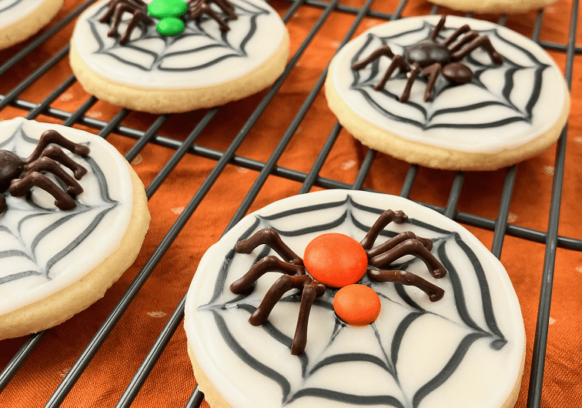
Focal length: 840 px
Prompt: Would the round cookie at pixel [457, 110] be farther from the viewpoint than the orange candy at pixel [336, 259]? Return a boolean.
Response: True

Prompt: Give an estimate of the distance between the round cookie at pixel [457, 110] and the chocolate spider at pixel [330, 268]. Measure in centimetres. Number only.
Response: 7.2

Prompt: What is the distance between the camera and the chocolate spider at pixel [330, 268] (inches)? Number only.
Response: 6.9

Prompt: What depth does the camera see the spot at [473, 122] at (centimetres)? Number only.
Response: 22.3

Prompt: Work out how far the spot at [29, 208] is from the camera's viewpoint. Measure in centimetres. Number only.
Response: 19.7

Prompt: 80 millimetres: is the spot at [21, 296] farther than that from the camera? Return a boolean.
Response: True

